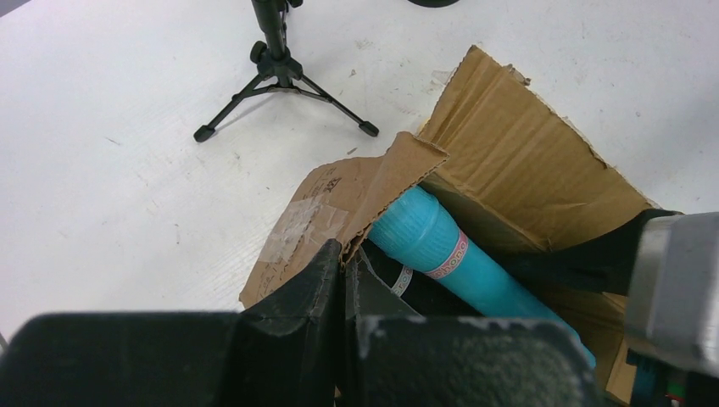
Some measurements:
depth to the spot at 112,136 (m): 0.39
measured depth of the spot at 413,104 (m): 0.42
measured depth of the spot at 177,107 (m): 0.40
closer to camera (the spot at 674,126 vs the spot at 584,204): spot at 584,204
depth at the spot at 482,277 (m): 0.23
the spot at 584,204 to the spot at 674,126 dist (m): 0.35
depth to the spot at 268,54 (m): 0.34
